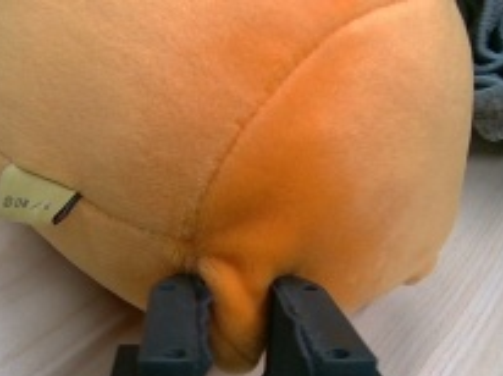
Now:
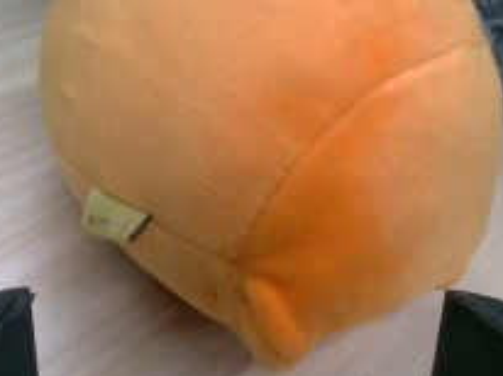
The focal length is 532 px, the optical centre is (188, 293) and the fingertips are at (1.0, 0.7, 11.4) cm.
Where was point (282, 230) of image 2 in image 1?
[238, 199]
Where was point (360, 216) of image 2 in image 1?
[329, 180]
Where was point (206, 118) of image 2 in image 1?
[141, 64]
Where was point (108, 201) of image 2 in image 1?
[27, 178]
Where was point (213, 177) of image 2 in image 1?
[153, 136]
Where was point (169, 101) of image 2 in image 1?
[96, 47]
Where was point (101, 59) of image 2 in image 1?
[13, 7]
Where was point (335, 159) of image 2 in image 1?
[299, 110]
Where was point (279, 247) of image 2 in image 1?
[236, 220]
